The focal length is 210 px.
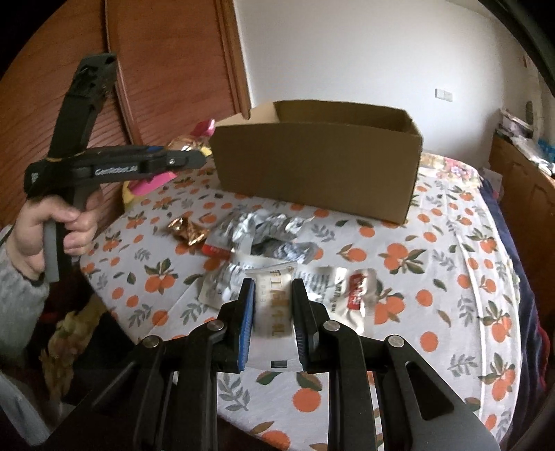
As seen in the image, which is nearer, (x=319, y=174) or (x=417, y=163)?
(x=417, y=163)

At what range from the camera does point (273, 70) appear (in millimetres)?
1701

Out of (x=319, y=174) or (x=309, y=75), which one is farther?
(x=309, y=75)

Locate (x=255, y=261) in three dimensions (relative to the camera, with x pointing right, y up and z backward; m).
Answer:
(-0.017, -0.032, -0.215)

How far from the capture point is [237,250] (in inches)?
9.17

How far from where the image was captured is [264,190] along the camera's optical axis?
329 millimetres

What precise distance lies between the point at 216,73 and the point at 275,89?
114.3 centimetres

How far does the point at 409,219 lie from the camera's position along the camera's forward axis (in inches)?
10.15

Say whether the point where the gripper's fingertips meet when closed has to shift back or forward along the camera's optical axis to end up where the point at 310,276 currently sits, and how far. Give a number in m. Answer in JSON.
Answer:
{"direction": "forward", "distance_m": 0.070}

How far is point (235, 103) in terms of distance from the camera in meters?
1.110

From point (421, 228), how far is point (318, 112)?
1.068ft

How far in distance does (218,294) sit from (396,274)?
0.186 m

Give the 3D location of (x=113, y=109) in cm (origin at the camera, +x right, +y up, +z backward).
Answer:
(-61.5, 47.0, -55.7)

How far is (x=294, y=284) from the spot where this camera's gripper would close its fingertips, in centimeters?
2.2

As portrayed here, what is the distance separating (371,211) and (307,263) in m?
0.124

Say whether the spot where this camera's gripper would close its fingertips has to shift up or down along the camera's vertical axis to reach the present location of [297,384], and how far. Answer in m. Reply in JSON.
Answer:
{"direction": "down", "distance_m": 0.083}

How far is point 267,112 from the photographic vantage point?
0.427 meters

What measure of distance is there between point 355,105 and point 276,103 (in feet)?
0.606

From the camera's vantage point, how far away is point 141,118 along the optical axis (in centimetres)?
65.4

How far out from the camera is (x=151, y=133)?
72.0 centimetres

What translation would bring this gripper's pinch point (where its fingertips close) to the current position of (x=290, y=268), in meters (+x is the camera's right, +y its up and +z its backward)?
(0.010, 0.013, 0.000)

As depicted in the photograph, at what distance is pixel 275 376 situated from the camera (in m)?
0.140

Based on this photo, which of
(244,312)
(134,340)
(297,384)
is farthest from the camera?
(134,340)

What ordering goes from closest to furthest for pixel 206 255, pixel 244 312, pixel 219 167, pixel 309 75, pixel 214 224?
pixel 244 312 → pixel 206 255 → pixel 214 224 → pixel 219 167 → pixel 309 75

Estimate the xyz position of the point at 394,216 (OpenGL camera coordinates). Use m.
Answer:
(0.161, 0.018, -0.248)

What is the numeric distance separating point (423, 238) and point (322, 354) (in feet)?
0.789

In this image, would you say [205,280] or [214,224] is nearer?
[205,280]
